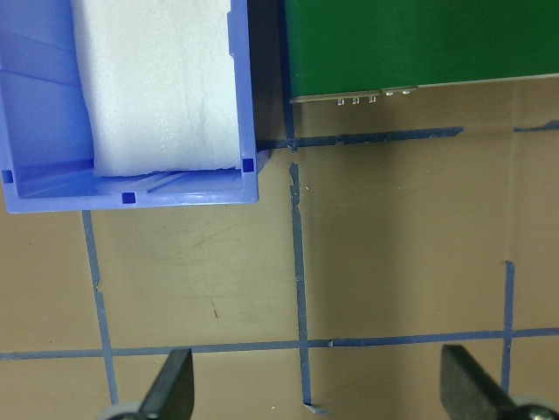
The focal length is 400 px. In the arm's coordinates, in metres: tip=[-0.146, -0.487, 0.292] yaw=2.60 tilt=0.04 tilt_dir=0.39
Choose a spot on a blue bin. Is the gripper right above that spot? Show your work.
Blue bin: at (45, 129)
Spot straight below the gripper: (301, 223)
Gap right in the picture ≈ -0.223 m
Gap up in the picture ≈ 0.105 m
Picture right, in the arm's axes = (cos(yaw), sin(yaw)) = (cos(2.60), sin(2.60)) = (-0.857, 0.516)
Picture up, in the arm's axes = (-sin(yaw), cos(yaw)) = (-0.516, -0.857)
Move = gap right × picture right + gap up × picture up = -0.223 × (-0.857, 0.516) + 0.105 × (-0.516, -0.857) = (0.137, -0.205) m
Target = tip + move = (-0.146, -0.487) + (0.137, -0.205) = (-0.009, -0.692) m
Length of the move = √(0.137² + (-0.205)²) = 0.247 m
Lined up (within 0.02 m)? 0.247 ≥ 0.02, so no
